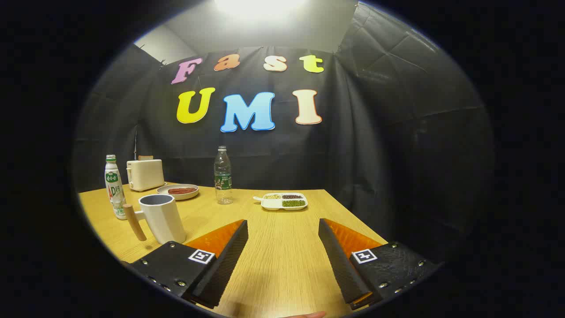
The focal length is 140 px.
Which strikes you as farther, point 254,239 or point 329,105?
point 329,105

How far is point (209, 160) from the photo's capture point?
800 millimetres

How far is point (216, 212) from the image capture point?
0.389 metres

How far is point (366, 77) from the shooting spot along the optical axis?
2.130 feet

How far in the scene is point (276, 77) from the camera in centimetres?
87.0

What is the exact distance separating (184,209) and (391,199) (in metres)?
0.969

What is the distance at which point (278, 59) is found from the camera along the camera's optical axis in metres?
0.877

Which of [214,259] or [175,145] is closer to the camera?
[214,259]

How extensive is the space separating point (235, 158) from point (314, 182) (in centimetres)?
50.7

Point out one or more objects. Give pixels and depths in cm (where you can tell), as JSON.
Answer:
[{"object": "white drink bottle", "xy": [114, 187]}, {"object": "cream toaster", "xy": [145, 174]}, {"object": "plate", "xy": [178, 197], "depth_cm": 42.6}, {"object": "wooden table", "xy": [282, 265], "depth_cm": 17.4}, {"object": "clear plastic bottle", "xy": [223, 176]}, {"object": "white cup", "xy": [164, 217]}]

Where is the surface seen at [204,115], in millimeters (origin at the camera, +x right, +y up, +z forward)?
(-548, 379, 801)

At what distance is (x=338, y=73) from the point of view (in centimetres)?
86.0

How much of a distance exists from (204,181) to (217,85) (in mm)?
779

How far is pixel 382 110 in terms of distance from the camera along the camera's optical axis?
620 millimetres

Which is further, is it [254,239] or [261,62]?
[261,62]

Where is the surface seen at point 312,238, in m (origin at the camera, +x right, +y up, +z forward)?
(0.054, -0.176, 0.260)

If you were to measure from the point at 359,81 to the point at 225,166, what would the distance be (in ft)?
3.257

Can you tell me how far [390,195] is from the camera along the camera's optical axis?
25.39 inches
